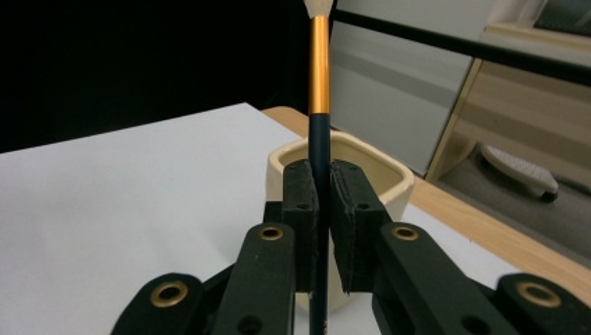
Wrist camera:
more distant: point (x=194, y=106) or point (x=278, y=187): Point (x=194, y=106)
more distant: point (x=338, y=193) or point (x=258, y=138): Point (x=258, y=138)
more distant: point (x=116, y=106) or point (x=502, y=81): Point (x=502, y=81)
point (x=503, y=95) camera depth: 1.136 m
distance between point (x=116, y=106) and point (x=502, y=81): 1.356 m
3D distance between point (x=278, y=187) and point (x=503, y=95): 1.268 m
